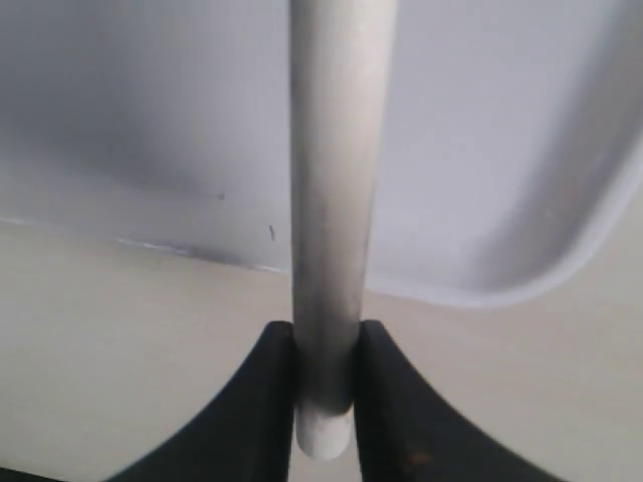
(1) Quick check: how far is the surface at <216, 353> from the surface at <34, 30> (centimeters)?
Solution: 12.7
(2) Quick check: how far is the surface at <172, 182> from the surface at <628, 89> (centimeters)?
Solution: 12.1
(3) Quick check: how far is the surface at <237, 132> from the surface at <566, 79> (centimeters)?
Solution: 8.2
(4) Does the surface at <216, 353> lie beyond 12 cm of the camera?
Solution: Yes
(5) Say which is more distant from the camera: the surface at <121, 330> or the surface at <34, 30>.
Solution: surface at <121, 330>
